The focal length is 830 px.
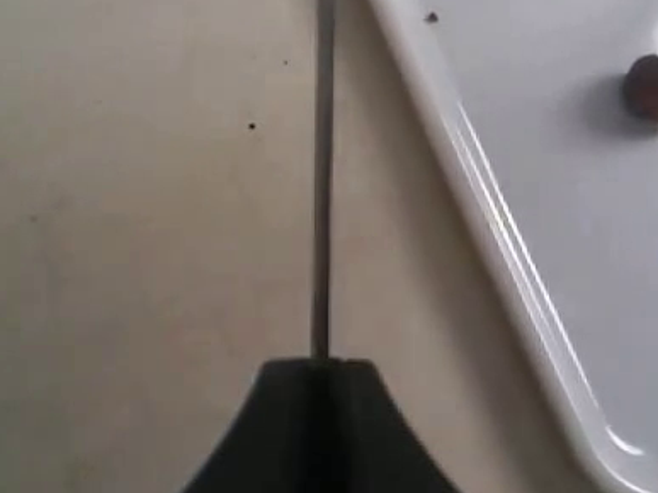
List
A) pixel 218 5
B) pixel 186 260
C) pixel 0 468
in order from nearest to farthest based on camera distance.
pixel 0 468 → pixel 186 260 → pixel 218 5

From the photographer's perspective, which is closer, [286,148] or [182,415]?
[182,415]

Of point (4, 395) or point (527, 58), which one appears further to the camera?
point (527, 58)

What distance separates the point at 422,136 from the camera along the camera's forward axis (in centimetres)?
25.8

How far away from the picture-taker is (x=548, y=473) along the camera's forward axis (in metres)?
0.245

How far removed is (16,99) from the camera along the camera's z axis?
8.78 inches

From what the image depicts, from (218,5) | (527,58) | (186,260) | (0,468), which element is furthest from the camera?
(527,58)

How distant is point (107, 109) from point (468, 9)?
12.2 cm

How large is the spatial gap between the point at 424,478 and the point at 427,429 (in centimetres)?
15.4

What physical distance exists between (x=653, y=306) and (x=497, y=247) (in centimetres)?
5.9

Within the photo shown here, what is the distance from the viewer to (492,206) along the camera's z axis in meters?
0.254

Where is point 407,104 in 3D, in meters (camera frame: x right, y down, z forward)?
(0.024, -0.044, 0.259)

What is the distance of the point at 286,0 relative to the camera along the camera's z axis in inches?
10.03

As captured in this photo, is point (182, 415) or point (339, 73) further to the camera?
point (339, 73)

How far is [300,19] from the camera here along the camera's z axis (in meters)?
0.255

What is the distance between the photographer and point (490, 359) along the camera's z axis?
9.76 inches

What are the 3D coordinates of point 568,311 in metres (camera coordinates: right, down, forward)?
(0.073, 0.020, 0.258)

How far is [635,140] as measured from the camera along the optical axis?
0.920 ft

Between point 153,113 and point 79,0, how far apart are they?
3.9 cm

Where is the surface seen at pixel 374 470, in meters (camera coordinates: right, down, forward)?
(0.005, 0.023, 0.088)

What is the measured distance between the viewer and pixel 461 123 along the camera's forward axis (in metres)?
0.260

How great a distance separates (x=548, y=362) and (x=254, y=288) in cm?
8.8

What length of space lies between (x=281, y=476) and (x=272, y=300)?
5.79 inches
